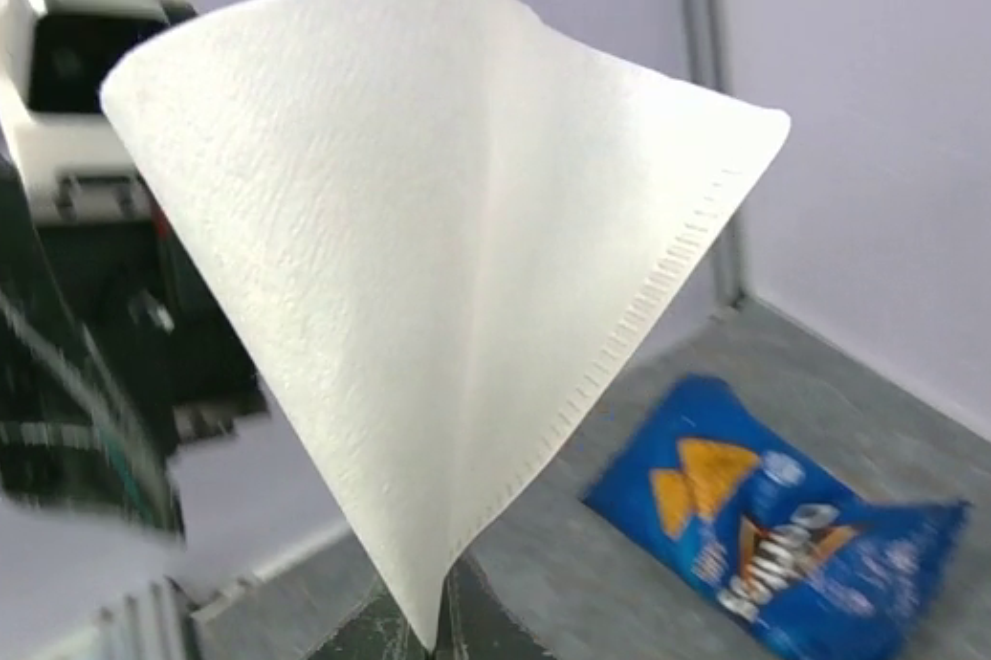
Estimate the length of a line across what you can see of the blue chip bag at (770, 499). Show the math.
Physical span ≈ 26.7 cm
Edges: (657, 410), (920, 617)
Span in the image = √((920 - 657)² + (617 - 410)²) = 335 px
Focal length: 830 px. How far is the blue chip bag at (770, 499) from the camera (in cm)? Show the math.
Depth = focal length · physical span / span in the image = 830 · 26.7 / 335 = 66.2 cm
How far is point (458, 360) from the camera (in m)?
0.108
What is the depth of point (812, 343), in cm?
85.0
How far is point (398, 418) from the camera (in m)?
0.106
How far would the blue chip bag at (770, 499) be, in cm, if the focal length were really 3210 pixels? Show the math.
Depth = focal length · physical span / span in the image = 3210 · 26.7 / 335 = 255.8 cm
